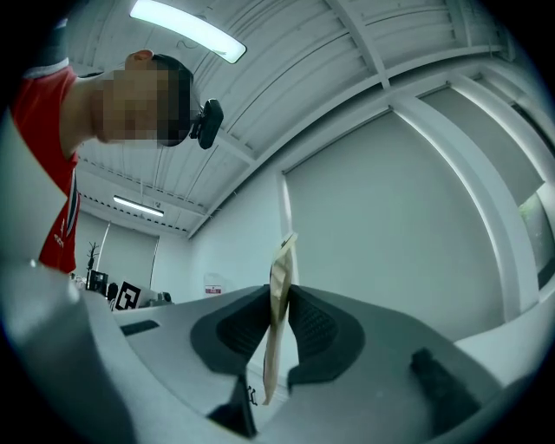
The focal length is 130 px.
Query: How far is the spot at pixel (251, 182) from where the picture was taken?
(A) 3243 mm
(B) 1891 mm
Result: B
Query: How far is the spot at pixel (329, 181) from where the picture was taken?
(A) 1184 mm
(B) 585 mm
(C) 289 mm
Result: A
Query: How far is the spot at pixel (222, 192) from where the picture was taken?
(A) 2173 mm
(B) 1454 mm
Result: A
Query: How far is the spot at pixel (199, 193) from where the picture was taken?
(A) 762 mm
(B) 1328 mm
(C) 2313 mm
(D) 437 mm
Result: C
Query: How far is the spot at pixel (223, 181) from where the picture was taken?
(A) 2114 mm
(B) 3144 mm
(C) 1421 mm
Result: A
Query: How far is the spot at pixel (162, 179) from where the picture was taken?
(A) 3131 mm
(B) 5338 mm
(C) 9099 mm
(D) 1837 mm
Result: D
